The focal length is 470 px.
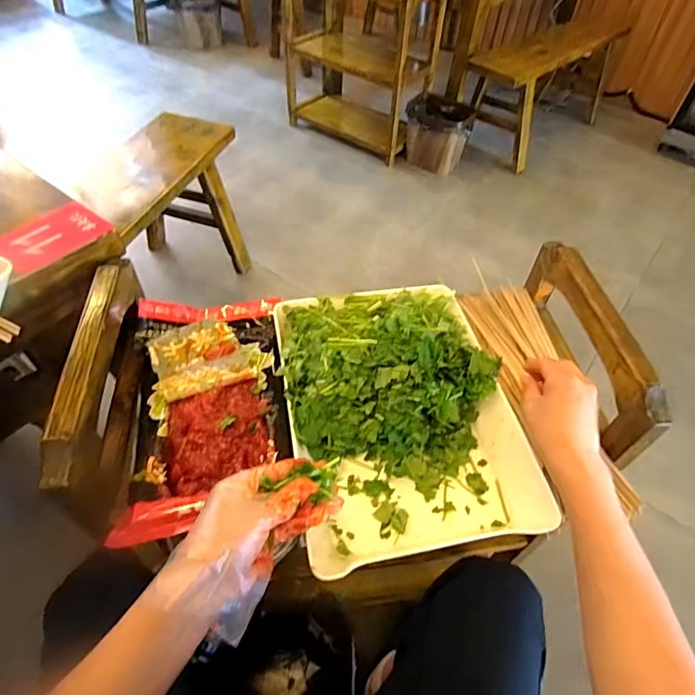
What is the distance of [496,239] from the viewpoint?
166.2 centimetres

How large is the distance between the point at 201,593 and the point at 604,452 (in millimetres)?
438

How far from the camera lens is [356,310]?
1.941ft

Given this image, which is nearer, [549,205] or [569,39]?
[549,205]

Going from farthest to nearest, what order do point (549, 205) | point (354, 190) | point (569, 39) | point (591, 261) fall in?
point (569, 39) → point (354, 190) → point (549, 205) → point (591, 261)

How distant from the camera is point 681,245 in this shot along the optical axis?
1596 millimetres

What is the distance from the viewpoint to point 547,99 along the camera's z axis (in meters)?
2.298

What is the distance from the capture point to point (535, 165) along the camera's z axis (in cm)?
193.0

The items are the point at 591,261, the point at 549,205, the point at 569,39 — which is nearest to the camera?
the point at 591,261

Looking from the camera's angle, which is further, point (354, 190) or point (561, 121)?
point (561, 121)

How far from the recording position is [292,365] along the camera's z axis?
52.5cm

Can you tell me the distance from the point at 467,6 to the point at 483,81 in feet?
0.886

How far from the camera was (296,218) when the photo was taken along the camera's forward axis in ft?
5.987

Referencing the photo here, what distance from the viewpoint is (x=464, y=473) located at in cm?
50.6

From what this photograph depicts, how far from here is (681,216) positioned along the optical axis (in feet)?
5.663

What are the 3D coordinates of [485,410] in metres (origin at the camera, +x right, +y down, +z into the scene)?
(0.159, 0.072, 0.532)

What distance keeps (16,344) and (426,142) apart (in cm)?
171.2

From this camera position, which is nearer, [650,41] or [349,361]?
[349,361]

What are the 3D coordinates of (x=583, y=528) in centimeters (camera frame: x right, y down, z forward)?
(19.2, 14.7, 37.4)

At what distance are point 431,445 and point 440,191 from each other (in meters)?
1.586

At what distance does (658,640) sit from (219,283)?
4.904 ft

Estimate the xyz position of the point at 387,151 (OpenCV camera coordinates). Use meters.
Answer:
(0.172, -0.817, 1.956)

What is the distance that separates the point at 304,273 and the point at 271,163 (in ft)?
2.487
